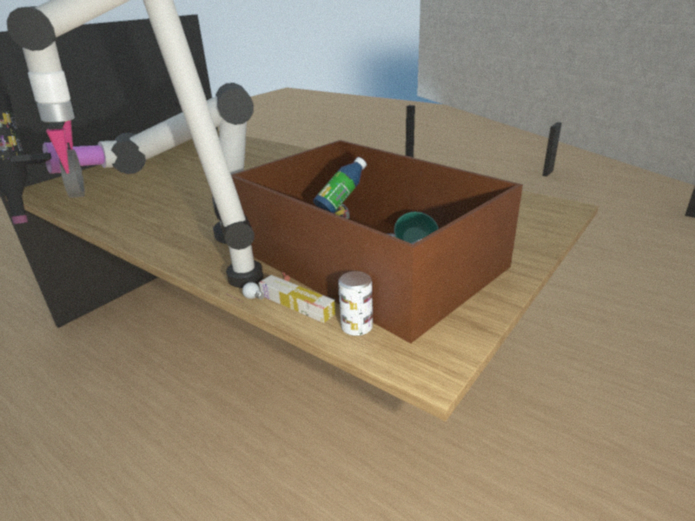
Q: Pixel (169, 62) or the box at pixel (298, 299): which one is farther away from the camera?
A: the box at pixel (298, 299)
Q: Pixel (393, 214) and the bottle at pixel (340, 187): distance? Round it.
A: 28 cm
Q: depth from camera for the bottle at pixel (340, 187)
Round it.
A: 119 cm
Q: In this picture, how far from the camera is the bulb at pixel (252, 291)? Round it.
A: 111 cm
